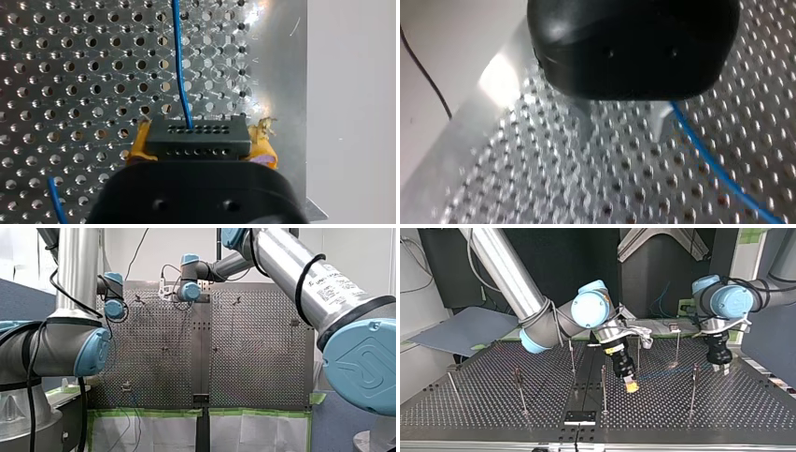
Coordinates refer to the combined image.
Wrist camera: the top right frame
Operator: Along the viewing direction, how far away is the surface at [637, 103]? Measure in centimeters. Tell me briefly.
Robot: 27.5 centimetres from the camera.
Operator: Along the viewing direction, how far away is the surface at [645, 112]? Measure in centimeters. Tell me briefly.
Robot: 26.9 centimetres from the camera.
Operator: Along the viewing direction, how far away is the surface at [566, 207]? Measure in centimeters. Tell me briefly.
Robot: 23.8 centimetres from the camera.
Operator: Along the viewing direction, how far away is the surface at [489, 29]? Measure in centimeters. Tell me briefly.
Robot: 37.2 centimetres from the camera.
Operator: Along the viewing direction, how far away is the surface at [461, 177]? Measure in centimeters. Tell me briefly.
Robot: 26.9 centimetres from the camera.
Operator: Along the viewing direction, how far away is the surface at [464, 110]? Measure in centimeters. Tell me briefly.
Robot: 30.8 centimetres from the camera.
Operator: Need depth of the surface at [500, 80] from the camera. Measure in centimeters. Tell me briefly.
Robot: Roughly 32.0 centimetres from the viewpoint.
